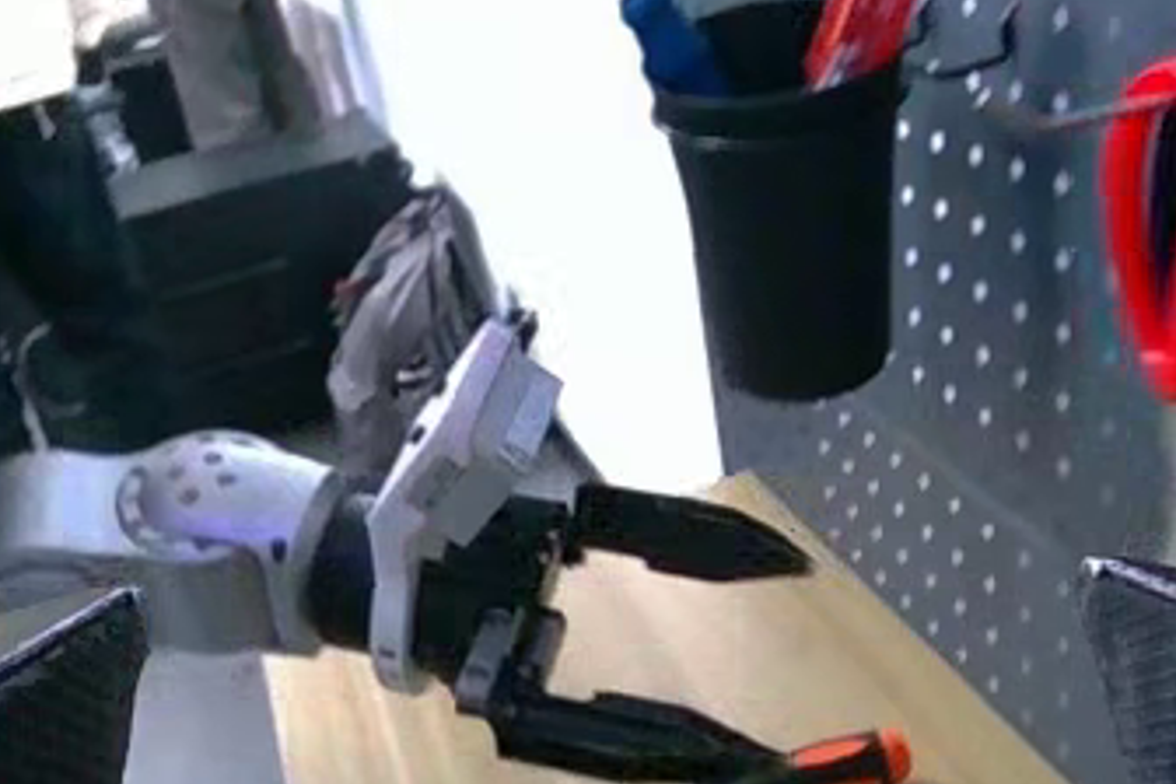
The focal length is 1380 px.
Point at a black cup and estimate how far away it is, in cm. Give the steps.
Location: (778, 341)
Opposite edges: (687, 201), (890, 201)
Span in the image = 890 - 687 = 203 px
Physical span ≈ 6.2 cm
Distance from the camera = focal length · physical span / span in the image = 1380 · 6.2 / 203 = 42.1 cm
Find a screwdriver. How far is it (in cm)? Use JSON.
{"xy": [841, 775], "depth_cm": 53.4}
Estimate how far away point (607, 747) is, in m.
0.399
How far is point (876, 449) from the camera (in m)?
0.613
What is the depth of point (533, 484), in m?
0.430
